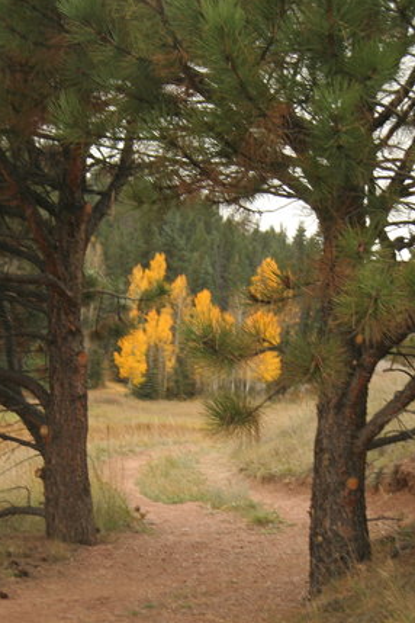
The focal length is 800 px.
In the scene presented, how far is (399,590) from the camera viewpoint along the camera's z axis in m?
4.08

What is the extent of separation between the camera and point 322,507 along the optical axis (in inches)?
197

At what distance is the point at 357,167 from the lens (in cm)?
384

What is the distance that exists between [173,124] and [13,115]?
1661 millimetres

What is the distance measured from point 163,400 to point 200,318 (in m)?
40.2

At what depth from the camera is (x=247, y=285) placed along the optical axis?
5.00 meters

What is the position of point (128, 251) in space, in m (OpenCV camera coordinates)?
(-5.75, -4.31, 58.41)

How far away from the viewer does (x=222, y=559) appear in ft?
25.1

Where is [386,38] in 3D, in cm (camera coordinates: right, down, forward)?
(90, -137, 410)

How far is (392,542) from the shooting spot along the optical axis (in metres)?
5.57

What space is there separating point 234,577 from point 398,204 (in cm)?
405

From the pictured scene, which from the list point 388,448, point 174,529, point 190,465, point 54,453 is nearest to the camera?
point 54,453

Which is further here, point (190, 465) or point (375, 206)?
point (190, 465)

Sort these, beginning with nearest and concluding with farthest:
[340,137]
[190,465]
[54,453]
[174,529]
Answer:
[340,137] < [54,453] < [174,529] < [190,465]

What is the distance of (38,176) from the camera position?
7117 millimetres

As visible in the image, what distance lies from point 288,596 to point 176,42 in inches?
161

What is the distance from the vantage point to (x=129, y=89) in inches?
182

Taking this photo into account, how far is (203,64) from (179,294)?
39153mm

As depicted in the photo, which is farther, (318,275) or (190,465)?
(190,465)

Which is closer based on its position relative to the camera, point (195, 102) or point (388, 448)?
point (195, 102)

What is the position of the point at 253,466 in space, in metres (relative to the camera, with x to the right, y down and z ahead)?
(0.85, 2.88, 14.81)

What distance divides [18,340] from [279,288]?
4.09 metres

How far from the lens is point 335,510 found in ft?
16.3
